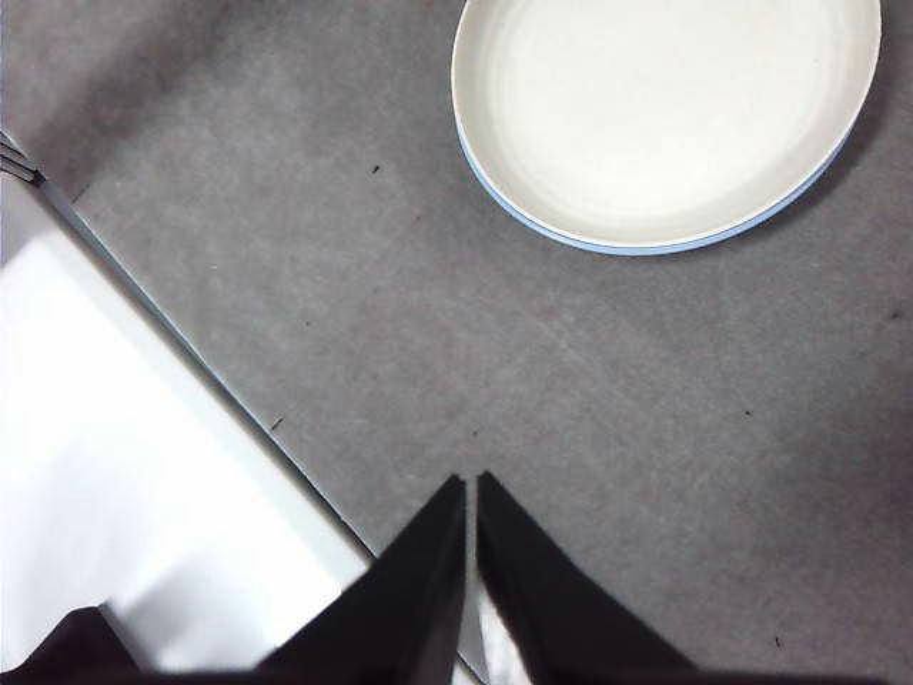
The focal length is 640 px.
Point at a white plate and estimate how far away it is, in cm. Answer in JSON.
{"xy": [664, 107], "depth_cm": 33.5}
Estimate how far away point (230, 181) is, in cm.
40.1
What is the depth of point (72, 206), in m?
0.429
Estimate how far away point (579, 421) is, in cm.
31.8
